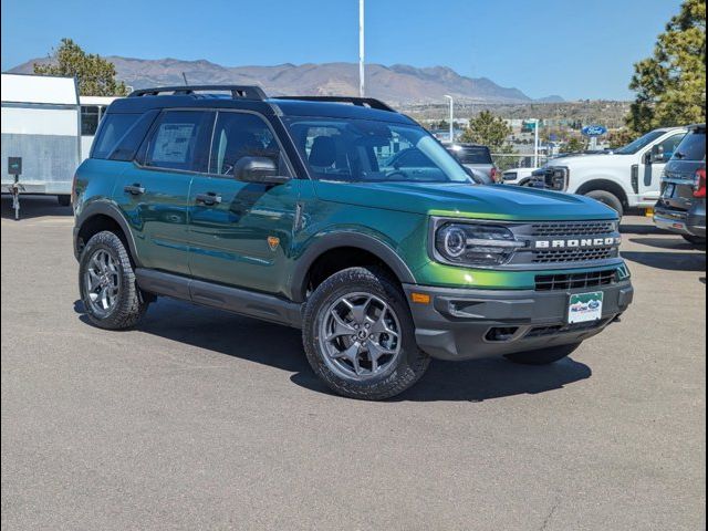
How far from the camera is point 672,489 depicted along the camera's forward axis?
13.2 feet

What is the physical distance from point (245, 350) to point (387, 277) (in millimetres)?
1840

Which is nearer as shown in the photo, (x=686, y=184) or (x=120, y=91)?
(x=686, y=184)

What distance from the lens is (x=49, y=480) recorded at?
3.92 meters

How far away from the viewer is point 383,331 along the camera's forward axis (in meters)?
5.22

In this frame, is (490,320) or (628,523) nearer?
(628,523)

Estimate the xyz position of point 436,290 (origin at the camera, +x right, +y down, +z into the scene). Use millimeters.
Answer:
(467, 141, 4898)

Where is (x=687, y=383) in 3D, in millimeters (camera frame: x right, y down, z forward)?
(2300, 812, 5957)

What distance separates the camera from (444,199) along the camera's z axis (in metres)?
5.07

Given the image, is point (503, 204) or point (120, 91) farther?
point (120, 91)

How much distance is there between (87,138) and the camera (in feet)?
84.3

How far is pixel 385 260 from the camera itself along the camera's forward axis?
512cm

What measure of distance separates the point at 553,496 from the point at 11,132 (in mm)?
18925

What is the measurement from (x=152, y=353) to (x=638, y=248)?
34.0ft

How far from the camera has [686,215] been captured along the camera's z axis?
1157cm

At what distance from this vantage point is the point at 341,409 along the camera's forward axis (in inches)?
202

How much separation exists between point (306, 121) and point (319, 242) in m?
1.11

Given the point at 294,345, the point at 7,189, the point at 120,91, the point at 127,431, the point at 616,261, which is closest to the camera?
the point at 127,431

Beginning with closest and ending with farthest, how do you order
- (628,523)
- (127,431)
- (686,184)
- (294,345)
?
(628,523), (127,431), (294,345), (686,184)

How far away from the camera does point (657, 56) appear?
1273 inches

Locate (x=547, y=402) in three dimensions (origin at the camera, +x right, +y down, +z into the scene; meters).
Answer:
(1.21, 0.86, 5.41)

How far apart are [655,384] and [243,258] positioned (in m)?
2.94

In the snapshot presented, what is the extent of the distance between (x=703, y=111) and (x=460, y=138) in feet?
96.8
